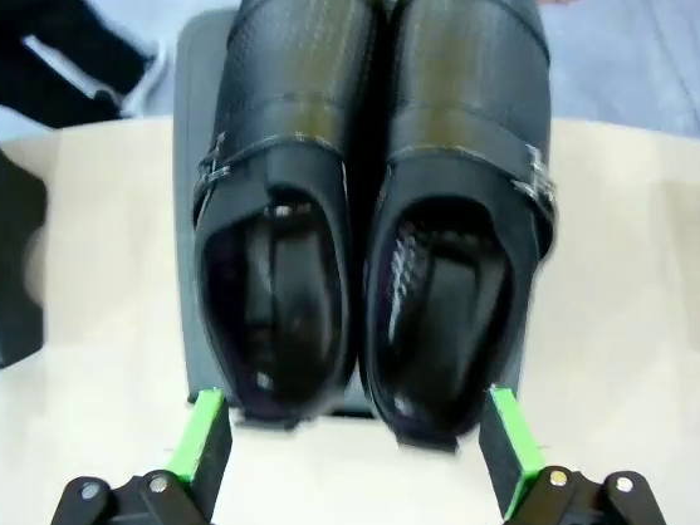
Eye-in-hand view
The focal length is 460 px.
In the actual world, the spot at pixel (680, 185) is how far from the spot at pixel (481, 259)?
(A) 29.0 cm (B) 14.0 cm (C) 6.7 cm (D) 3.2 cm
A
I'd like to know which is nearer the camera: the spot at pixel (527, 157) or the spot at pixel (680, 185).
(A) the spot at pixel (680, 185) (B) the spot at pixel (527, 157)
B
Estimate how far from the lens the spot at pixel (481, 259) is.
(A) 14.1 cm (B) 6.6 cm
A
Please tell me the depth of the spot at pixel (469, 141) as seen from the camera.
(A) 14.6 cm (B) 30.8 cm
A
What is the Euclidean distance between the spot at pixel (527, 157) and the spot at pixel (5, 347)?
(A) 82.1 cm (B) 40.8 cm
B
